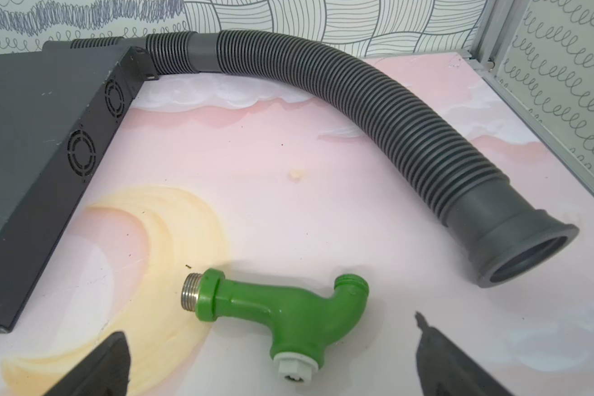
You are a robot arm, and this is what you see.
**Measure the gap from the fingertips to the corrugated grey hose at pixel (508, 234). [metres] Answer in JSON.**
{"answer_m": 0.15}

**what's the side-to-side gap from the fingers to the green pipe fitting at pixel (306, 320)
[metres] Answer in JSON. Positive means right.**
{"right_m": 0.02}

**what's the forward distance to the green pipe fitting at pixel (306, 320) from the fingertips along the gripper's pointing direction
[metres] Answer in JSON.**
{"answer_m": 0.05}

